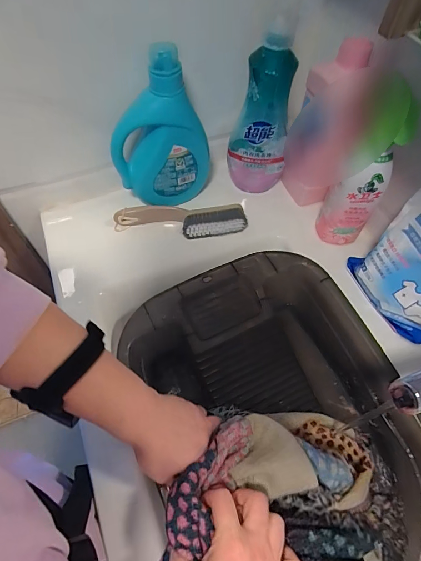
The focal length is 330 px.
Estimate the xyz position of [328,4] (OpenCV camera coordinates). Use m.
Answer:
(0.179, -0.418, 0.505)

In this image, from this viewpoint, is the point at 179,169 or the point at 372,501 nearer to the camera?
the point at 372,501

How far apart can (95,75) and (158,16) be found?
0.27 metres

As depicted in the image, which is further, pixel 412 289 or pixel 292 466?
pixel 412 289

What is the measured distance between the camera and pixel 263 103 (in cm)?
51.0

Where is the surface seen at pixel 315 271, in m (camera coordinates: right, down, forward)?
(0.158, -0.013, 0.504)

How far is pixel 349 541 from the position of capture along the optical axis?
32.1 cm

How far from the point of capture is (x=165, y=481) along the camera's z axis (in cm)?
33.5

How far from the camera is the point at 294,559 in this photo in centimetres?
30.7

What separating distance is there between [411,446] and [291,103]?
0.57 meters

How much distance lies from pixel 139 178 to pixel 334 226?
317 mm

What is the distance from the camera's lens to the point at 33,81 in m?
0.44

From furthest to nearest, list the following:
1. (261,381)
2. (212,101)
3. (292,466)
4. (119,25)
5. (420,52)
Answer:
(212,101) → (119,25) → (261,381) → (420,52) → (292,466)

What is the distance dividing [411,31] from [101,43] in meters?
0.72

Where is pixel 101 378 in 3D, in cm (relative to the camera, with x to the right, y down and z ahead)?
(-9.4, 8.4, 28.7)

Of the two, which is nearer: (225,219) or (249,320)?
(249,320)

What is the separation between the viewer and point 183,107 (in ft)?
1.50

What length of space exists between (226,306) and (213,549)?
28.6 cm

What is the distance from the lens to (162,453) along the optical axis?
0.31 meters

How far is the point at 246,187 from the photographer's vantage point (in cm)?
61.8

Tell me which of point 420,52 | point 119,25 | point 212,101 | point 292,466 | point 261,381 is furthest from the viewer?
point 212,101

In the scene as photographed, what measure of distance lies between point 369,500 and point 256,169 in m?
0.49

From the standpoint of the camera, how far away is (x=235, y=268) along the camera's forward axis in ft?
1.69
